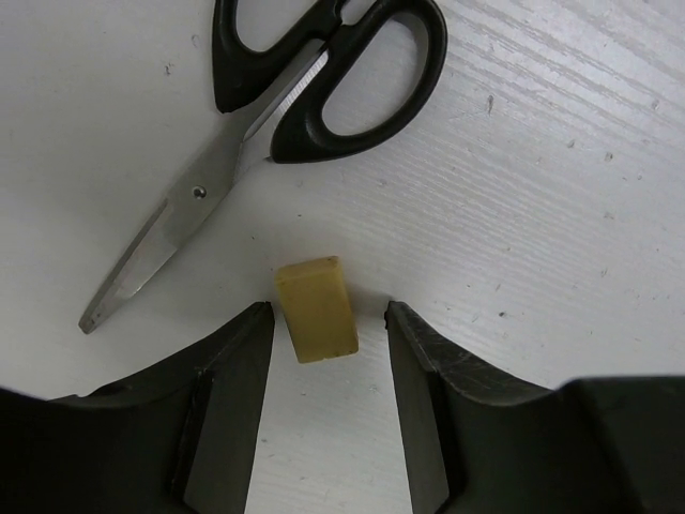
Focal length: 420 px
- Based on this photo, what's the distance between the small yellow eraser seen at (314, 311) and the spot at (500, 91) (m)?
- Best guess: 0.091 meters.
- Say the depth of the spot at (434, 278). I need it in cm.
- Maybe 14.8 centimeters.
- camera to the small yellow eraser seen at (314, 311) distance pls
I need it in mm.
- About 141 millimeters from the camera.
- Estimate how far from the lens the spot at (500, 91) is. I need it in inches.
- About 5.0 inches from the camera.
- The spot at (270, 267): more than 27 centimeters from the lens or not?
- No
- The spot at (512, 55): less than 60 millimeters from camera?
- No
